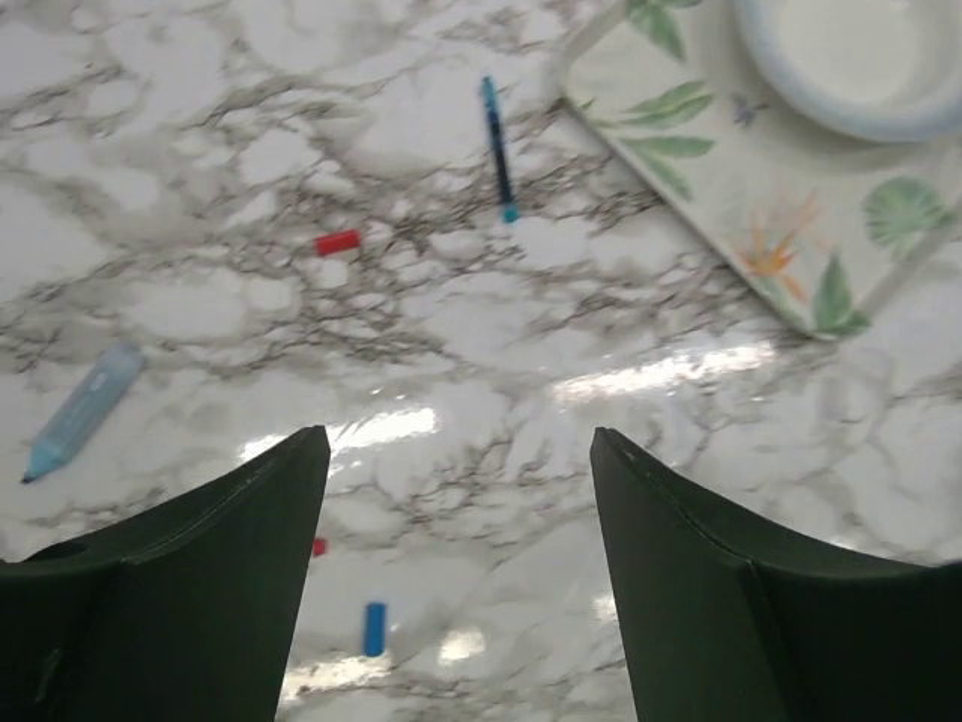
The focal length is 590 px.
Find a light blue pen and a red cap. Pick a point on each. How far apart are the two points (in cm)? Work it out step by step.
Light blue pen: at (83, 411), depth ≈ 36.9 cm
Red cap: at (337, 241), depth ≈ 40.8 cm
Offset across the image ≈ 19.1 cm
Depth offset = 40.8 − 36.9 = 3.9 cm
Total distance = √(offset across the image² + depth offset²) = √(19.1² + 3.9²) = 19.5 cm
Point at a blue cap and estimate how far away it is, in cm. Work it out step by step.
Position in the image: (373, 627)
Edge pixels: (373, 656), (375, 602)
Size in pixels = √((375 − 373)² + (656 − 602)²) = 54 px
Real size ≈ 3.2 cm
Depth = focal length × real size ÷ size in pixels = 590 × 3.2 ÷ 54 = 35.0 cm
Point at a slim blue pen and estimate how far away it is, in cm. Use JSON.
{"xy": [496, 148], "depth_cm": 43.2}
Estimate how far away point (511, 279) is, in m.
0.42
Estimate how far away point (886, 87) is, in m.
0.45
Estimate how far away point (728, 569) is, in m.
0.07
